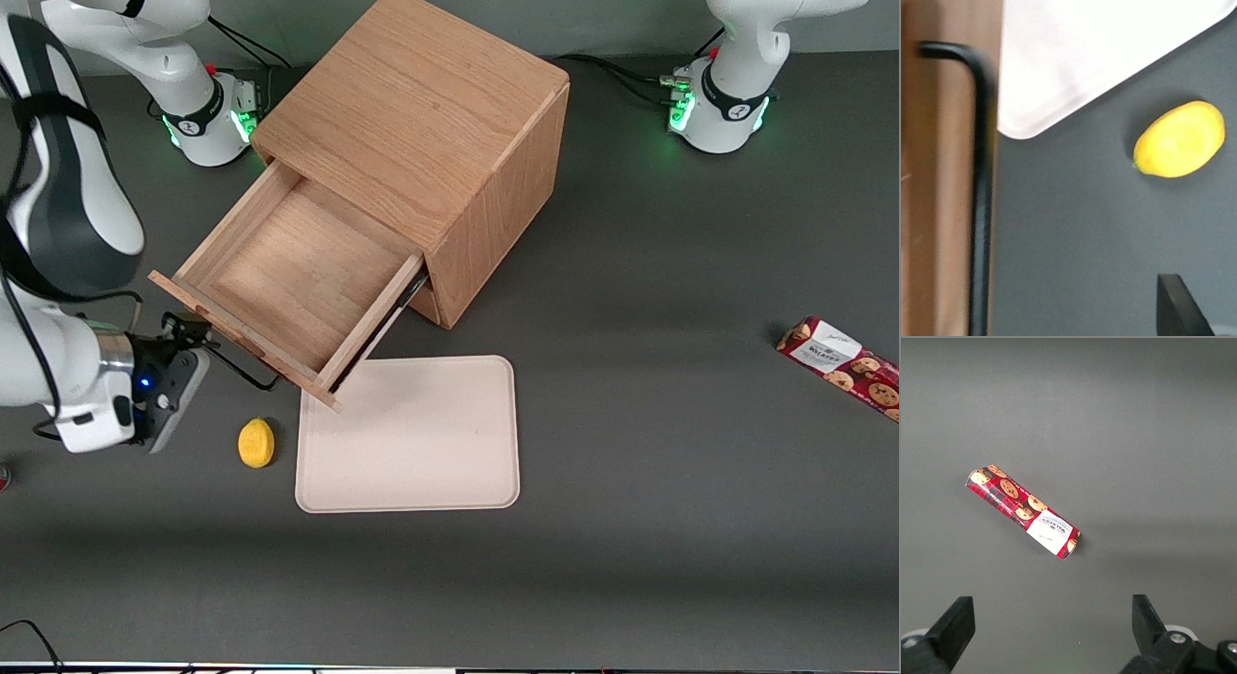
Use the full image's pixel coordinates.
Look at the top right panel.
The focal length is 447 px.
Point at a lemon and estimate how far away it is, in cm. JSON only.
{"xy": [1179, 140], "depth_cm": 38.2}
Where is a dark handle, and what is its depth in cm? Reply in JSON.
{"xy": [977, 222], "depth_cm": 17.1}
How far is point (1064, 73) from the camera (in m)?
0.44
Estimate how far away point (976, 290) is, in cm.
17.7
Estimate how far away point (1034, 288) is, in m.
0.48
